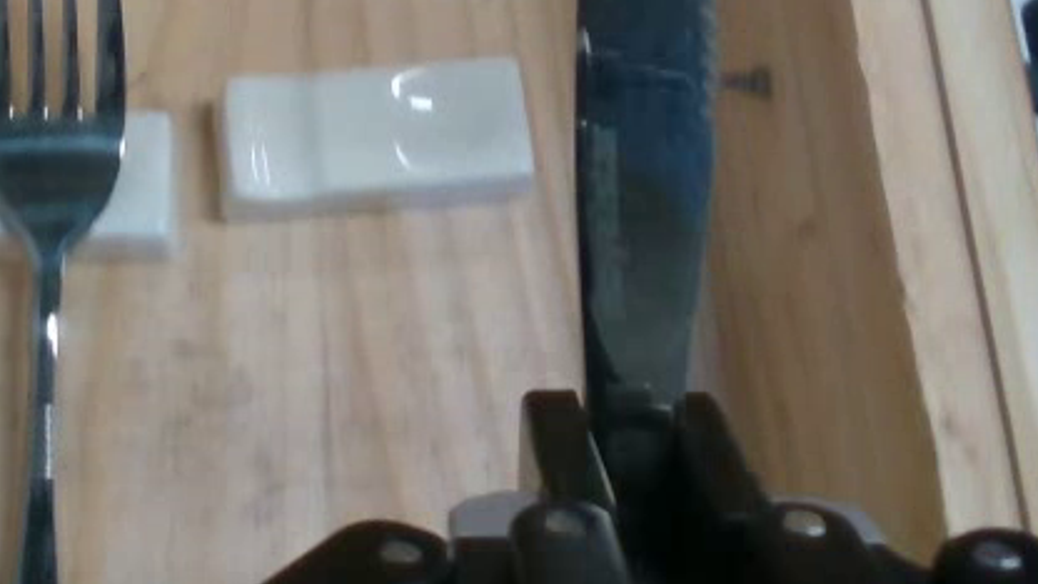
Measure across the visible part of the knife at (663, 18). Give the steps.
Real size ≈ 1.5 cm
Opposite edges: (580, 18), (712, 18)
Apparent size = 712 - 580 = 132 px
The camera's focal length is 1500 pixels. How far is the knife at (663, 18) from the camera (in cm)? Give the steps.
Distance = focal length * real size / apparent size = 1500 * 1.5 / 132 = 17.0 cm
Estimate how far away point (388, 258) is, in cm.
37.7
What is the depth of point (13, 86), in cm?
36.9
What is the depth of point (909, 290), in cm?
29.0
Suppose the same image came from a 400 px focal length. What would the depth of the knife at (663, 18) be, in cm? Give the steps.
Distance = focal length * real size / apparent size = 400 * 1.5 / 132 = 4.5 cm
